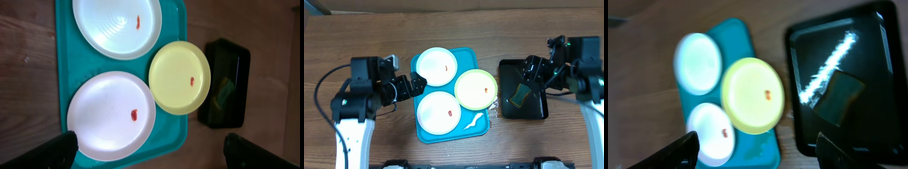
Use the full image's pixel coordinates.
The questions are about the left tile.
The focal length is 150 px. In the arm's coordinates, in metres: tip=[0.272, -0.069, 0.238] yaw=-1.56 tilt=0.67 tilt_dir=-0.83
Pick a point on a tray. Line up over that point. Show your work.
Tray: at (65, 56)
Going straight down, the gripper lands at: (88, 99)
Offset right in the picture ≈ -0.039 m
Offset up in the picture ≈ 0.081 m
Picture right, in the arm's axes = (cos(yaw), sin(yaw)) = (cos(-1.56), sin(-1.56)) = (0.011, -1.000)
Picture up, in the arm's axes = (-sin(yaw), cos(yaw)) = (1.000, 0.011)
Move = offset right · picture right + offset up · picture up = -0.039 · (0.011, -1.000) + 0.081 · (1.000, 0.011) = (0.081, 0.040) m
Target = tip + move = (0.272, -0.069) + (0.081, 0.040) = (0.353, -0.029) m
Length of the move = √(0.081² + 0.040²) = 0.090 m
Already lined up (within 0.02 m)? 0.090 ≥ 0.02, so no
